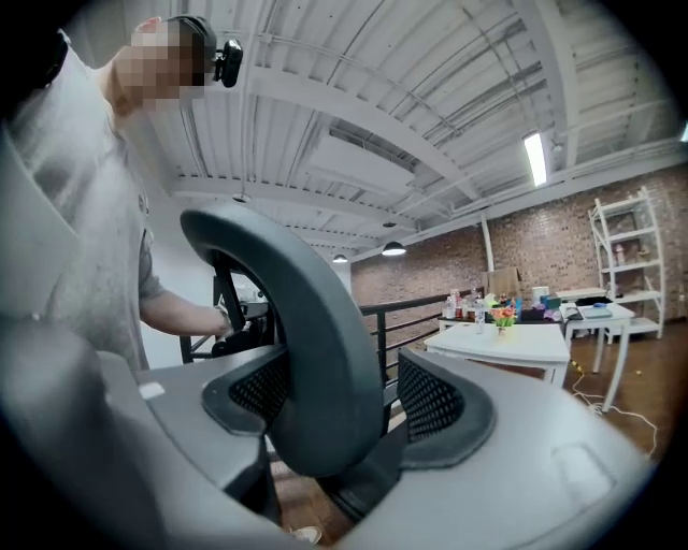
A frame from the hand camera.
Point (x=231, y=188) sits 7.5 ft from the camera.
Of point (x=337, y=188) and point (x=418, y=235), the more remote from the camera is point (x=418, y=235).
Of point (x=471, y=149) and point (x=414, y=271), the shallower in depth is point (x=471, y=149).
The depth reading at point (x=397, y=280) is 17.1 ft.
